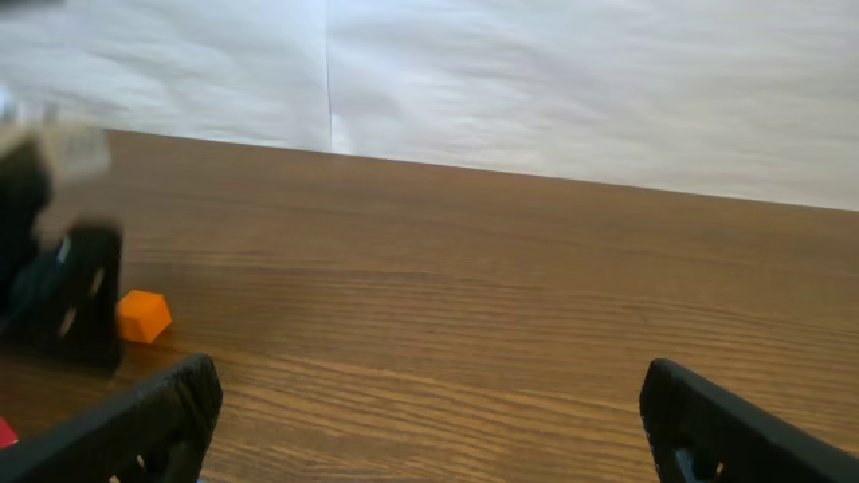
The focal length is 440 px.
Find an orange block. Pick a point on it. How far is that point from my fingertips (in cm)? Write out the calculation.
Where the fingertips would meet: pixel (432, 376), depth ≈ 9.8 cm
Orange block: pixel (144, 319), depth ≈ 31.2 cm
Ahead = object depth − fingertip depth = 31.2 − 9.8 = 21.4 cm
Right of the fingertips ≈ -20.5 cm
Down from the fingertips ≈ 2.4 cm
Total distance = √(ahead² + right² + down²) = √(21.4² + (-20.5)² + 2.4²) = 29.7 cm
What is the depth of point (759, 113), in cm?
52.8
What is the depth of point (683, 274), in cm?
43.6
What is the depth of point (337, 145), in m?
0.634
